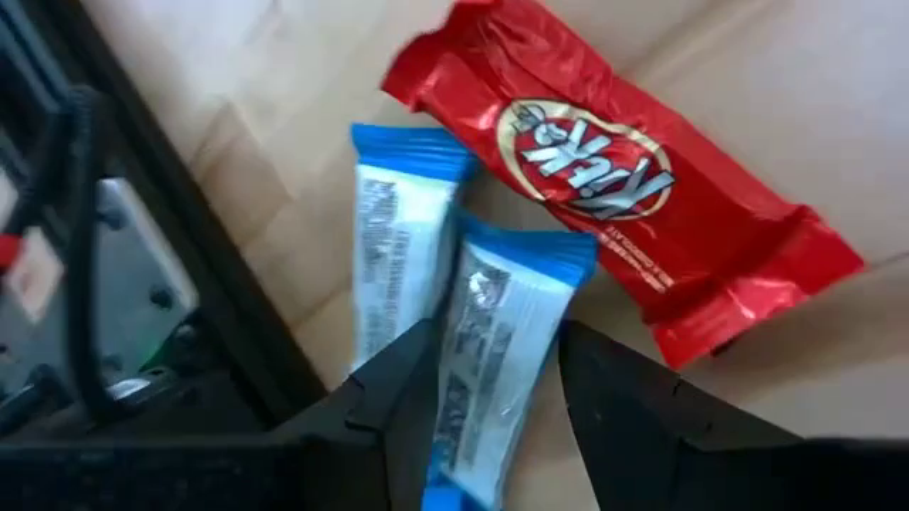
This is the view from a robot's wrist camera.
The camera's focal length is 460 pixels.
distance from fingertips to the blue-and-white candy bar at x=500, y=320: 1 centimeter
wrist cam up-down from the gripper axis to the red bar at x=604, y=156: up: 4 centimeters
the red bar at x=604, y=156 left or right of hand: right
